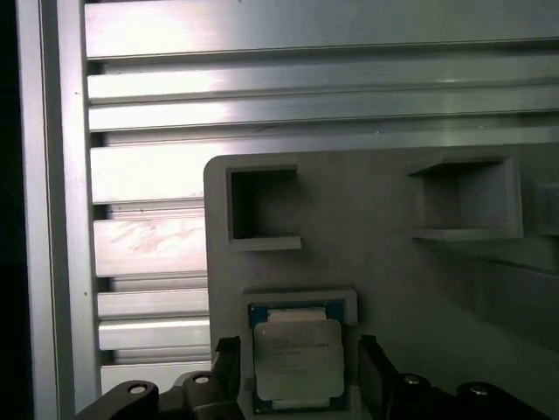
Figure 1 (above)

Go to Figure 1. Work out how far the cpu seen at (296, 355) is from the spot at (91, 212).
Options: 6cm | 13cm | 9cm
13cm

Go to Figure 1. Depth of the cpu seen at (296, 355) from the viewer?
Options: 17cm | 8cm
17cm

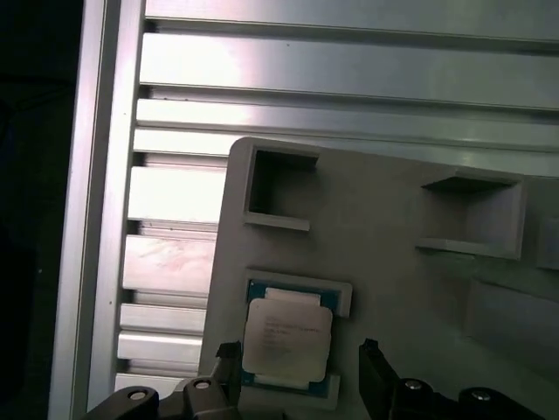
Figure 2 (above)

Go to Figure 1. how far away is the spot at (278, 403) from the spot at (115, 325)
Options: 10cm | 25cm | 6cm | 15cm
10cm

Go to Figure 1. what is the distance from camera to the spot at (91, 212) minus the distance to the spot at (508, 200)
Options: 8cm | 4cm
4cm

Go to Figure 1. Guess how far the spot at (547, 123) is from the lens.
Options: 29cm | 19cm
19cm

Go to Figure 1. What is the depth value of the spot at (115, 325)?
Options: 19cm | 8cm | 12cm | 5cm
19cm

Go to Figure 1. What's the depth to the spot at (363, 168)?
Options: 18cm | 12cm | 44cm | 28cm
18cm

